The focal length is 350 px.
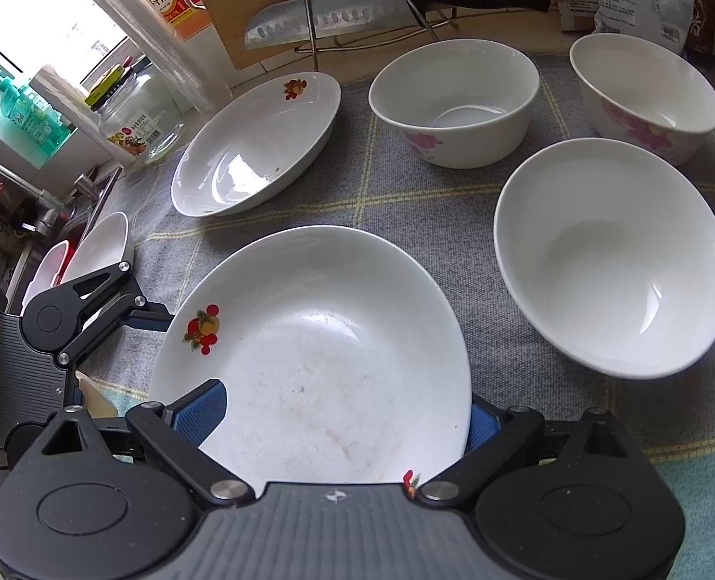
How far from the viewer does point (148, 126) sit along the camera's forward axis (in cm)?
39.8

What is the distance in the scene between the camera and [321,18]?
270mm

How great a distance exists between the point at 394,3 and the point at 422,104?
12.2 centimetres

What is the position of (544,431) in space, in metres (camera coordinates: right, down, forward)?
(0.051, 0.037, 0.081)

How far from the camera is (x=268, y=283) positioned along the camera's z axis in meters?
0.188

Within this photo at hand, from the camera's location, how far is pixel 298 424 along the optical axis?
16.3 centimetres

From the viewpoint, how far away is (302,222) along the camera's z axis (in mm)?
256

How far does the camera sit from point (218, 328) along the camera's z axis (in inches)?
7.51

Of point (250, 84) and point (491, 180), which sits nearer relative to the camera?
point (491, 180)

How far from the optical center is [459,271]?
0.194 metres

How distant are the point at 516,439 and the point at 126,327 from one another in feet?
1.099

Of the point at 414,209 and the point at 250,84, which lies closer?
the point at 414,209

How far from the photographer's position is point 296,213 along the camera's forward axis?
0.864 feet

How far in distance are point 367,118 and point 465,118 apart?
0.088 m

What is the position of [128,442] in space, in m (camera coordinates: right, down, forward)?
(-0.059, 0.039, 0.073)

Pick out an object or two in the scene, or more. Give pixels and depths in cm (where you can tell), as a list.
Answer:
- sink [41, 213]
- plain white bowl [613, 262]: 15.0 cm
- knife [328, 18]: 27.0 cm

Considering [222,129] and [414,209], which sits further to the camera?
[222,129]

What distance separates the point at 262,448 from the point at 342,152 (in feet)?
0.737
